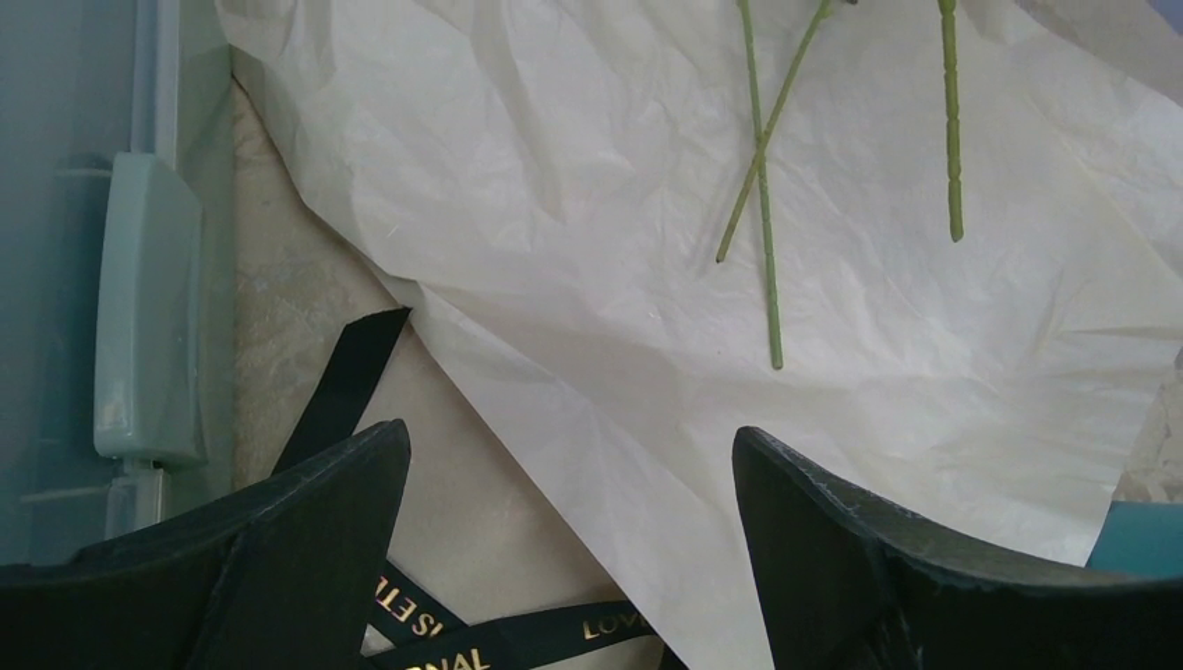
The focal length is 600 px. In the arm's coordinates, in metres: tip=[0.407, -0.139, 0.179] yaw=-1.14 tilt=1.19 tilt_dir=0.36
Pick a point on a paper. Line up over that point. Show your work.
Paper: pixel (511, 136)
Spot straight below the gripper: (523, 495)
Gap right in the picture ≈ -0.019 m
Gap up in the picture ≈ 0.201 m
Picture right, in the arm's axes = (cos(yaw), sin(yaw)) = (cos(-1.14), sin(-1.14)) = (0.418, -0.909)
Picture up, in the arm's axes = (-sin(yaw), cos(yaw)) = (0.909, 0.418)
Move = gap right × picture right + gap up × picture up = -0.019 × (0.418, -0.909) + 0.201 × (0.909, 0.418) = (0.175, 0.101) m
Target = tip + move = (0.407, -0.139) + (0.175, 0.101) = (0.582, -0.038) m
Distance to move = √(0.175² + 0.101²) = 0.202 m
Lined up to begin with (within 0.02 m)? 0.202 ≥ 0.02, so no
